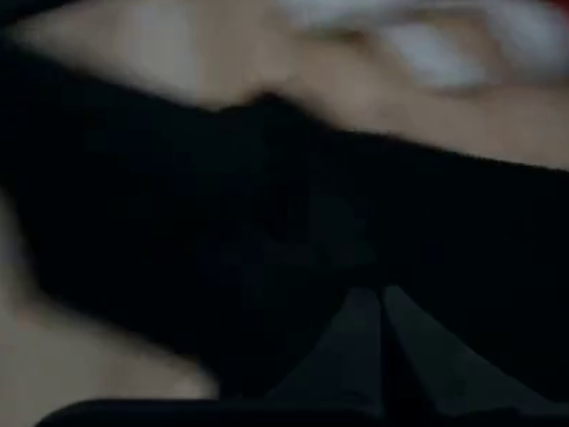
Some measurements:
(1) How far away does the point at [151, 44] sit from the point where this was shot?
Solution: about 53.7 cm
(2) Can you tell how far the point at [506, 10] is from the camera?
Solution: about 42.5 cm
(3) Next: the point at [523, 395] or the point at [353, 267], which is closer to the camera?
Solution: the point at [523, 395]
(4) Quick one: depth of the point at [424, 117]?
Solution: about 42.1 cm
